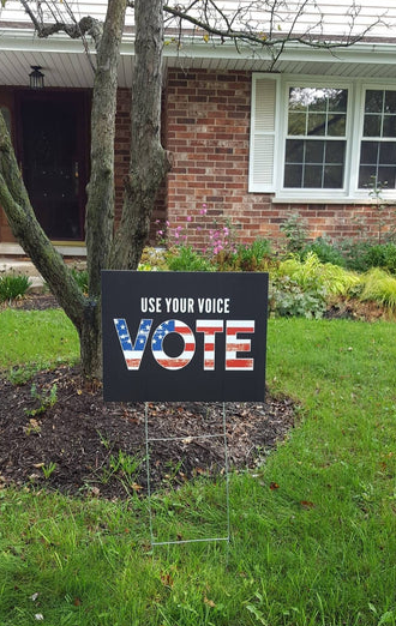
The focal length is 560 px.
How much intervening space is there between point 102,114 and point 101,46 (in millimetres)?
439

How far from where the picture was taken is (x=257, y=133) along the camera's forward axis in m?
8.77

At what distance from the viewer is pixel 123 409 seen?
11.7ft

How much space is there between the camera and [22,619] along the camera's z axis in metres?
2.09

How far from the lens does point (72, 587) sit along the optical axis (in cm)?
224

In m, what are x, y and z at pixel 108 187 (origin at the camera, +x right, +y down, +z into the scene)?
(-0.57, -0.80, 3.60)

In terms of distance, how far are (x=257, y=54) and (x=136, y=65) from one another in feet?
17.0

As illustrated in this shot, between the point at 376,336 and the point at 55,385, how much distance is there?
3.55m

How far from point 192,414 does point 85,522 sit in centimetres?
120

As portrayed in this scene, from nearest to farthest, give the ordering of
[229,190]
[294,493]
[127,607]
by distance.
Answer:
[127,607]
[294,493]
[229,190]

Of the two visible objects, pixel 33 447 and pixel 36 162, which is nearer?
pixel 33 447

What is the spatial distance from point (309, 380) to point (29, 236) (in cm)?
243

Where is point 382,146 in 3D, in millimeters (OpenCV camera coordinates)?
(3034, -2735, 9232)

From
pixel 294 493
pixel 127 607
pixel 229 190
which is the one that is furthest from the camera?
pixel 229 190

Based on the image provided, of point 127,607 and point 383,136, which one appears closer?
point 127,607

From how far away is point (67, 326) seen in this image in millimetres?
5966

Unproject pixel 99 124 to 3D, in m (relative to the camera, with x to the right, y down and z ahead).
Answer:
(-0.64, -1.22, 3.66)

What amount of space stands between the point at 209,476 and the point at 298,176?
275 inches

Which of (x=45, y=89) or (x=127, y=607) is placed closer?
(x=127, y=607)

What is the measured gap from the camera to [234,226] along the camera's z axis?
892 centimetres

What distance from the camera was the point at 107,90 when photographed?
365 centimetres

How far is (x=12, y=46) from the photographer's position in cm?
783

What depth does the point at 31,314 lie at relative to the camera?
6534 millimetres
